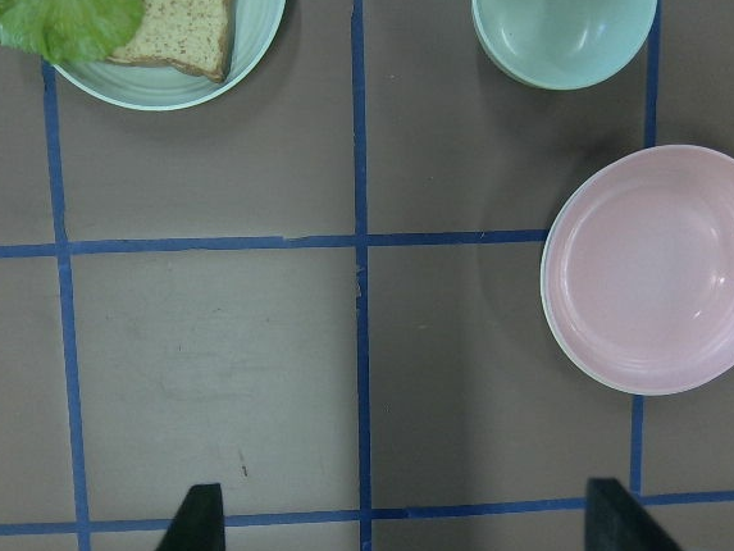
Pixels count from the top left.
<question>If you stretched a string from the point at (x=381, y=232) straight to the point at (x=483, y=499), how long would it be? Report lengths in meters. Tell me briefly.</question>
<answer>Around 0.253 metres, point to point.</answer>
<question>If you stretched a string from the point at (x=497, y=249) straight to the point at (x=64, y=409), how long would it be? Report lengths in meters. Tell me briefly.</question>
<answer>Around 0.386 metres, point to point.</answer>
<question>If you stretched a string from the point at (x=342, y=99) straight to the point at (x=218, y=258), how long would it be? Report lengths in meters. Tell me briefly.</question>
<answer>Around 0.164 metres, point to point.</answer>
<question>Could you estimate how far the point at (x=381, y=232) is from the camera? Report lengths in meters. Tell me briefly.</question>
<answer>Around 0.493 metres.</answer>
<question>In this image, is the point at (x=196, y=269) over 0.34 metres away from the camera? (yes/no)</question>
<answer>Yes.</answer>
<question>Say the depth of the point at (x=64, y=409). Report lengths in meters. Tell me briefly.</question>
<answer>About 0.490 metres from the camera.</answer>
<question>Range to the point at (x=483, y=499)? Report lengths in meters. Tell me briefly.</question>
<answer>About 0.525 metres.</answer>
<question>What depth does the camera see the point at (x=342, y=99) at? Report lengths in meters. Tell me briefly.</question>
<answer>About 0.479 metres.</answer>
